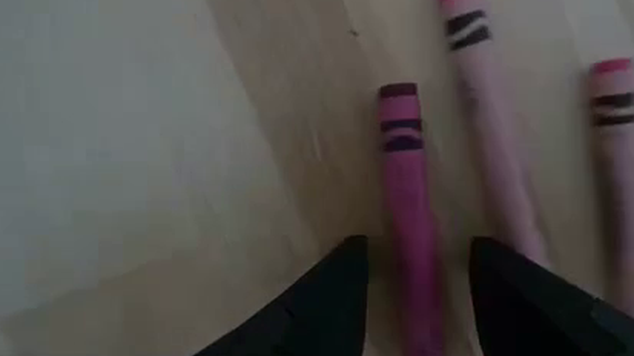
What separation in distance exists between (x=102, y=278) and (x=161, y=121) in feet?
0.116

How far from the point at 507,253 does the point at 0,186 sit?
103 millimetres

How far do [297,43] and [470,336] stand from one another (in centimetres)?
7.4

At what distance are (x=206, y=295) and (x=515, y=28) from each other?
8.7 cm

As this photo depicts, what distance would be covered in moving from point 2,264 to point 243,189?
2.05 inches

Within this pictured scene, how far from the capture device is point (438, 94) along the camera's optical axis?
0.105 meters

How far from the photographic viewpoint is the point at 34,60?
0.108 metres

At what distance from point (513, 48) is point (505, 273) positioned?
1.97 inches

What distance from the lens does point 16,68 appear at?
4.27 inches

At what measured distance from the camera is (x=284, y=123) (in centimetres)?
10.7

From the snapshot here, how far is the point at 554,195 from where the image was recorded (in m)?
0.103

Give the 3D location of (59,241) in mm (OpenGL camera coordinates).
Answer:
(-53, -13, -110)

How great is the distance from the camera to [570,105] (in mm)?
103

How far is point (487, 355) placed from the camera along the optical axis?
3.59 inches

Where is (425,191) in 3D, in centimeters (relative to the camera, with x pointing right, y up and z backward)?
(2.2, -0.3, -10.1)

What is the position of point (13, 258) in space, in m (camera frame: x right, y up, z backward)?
(-0.063, -0.017, -0.111)

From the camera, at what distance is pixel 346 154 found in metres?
0.106

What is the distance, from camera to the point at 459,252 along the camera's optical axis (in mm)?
106
